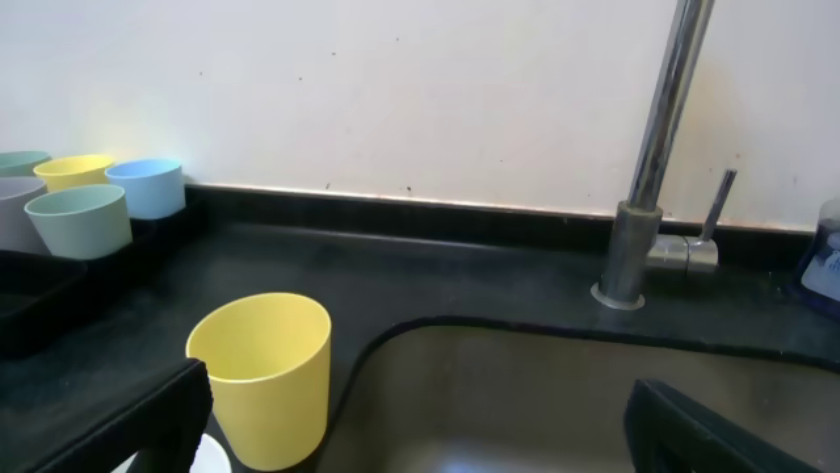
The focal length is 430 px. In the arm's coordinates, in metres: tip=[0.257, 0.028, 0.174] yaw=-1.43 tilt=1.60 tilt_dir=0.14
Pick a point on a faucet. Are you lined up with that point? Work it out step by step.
Faucet: at (656, 158)
Spot straight below the gripper: below the image
Gap right in the image ~ 0.183 m
Gap up in the image ~ 0.262 m
Image right, in the arm's axes = (cos(yaw), sin(yaw)) = (cos(-1.43), sin(-1.43)) = (0.140, -0.990)
Image up, in the arm's axes = (-sin(yaw), cos(yaw)) = (0.990, 0.140)
Move = gap right * image right + gap up * image up = 0.183 * (0.140, -0.990) + 0.262 * (0.990, 0.140) = (0.285, -0.144) m
New position = tip + move = (0.257, 0.028) + (0.285, -0.144) = (0.542, -0.116) m
Length of the move = sqrt(0.285**2 + (-0.144)**2) = 0.319 m
Lined up (within 0.02 m)? 0.319 >= 0.02, so no
